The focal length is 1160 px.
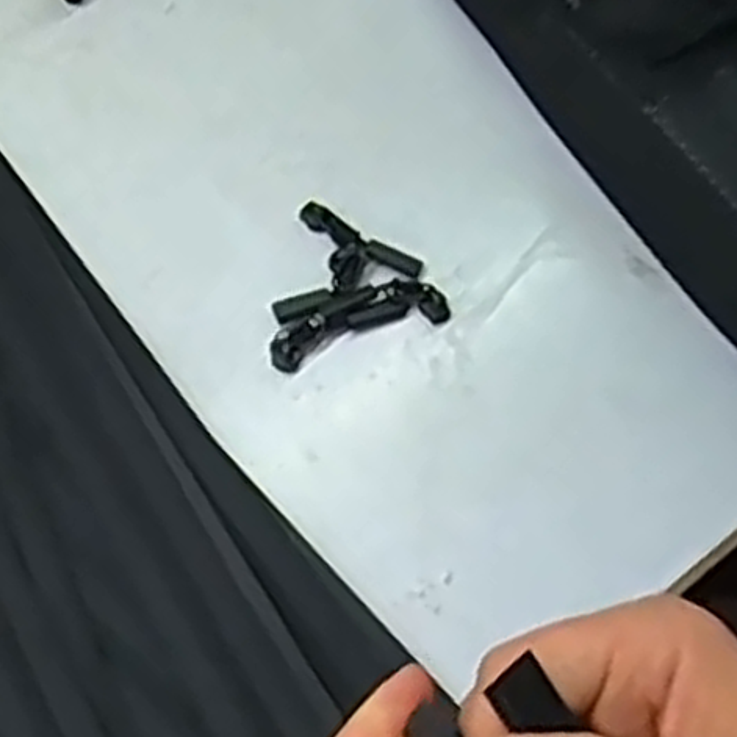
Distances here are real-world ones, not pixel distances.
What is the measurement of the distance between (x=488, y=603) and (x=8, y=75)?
0.304m

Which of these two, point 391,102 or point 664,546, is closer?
point 664,546

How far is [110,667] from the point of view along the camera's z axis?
0.383 m

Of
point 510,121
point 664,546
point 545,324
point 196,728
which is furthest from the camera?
point 510,121

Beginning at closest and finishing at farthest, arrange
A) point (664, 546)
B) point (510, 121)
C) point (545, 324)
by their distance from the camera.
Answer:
point (664, 546) → point (545, 324) → point (510, 121)

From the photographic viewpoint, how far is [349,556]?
0.408 meters

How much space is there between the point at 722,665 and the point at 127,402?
232mm

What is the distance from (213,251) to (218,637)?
0.156 m

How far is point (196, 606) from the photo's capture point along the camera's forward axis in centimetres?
39.4

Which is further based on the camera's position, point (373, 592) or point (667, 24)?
point (667, 24)

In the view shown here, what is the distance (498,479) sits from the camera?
42.7 cm

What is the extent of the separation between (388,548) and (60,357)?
0.467 feet

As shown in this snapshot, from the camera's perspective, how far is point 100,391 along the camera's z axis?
42.8 cm

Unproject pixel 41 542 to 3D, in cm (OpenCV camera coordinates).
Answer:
(-11.4, 6.0, 40.1)

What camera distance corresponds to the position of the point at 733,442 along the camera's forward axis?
44.5cm

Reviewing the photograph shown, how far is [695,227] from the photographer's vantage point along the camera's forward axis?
44.9cm

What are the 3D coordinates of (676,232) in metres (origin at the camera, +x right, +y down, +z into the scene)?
(0.120, -0.054, 0.459)

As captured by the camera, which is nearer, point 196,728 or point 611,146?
point 196,728

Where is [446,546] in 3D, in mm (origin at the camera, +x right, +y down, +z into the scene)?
(27, 62, 414)

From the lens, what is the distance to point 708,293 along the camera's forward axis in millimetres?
456

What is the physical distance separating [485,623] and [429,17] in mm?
279

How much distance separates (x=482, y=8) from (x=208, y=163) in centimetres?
15.0

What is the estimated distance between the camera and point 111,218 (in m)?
0.466
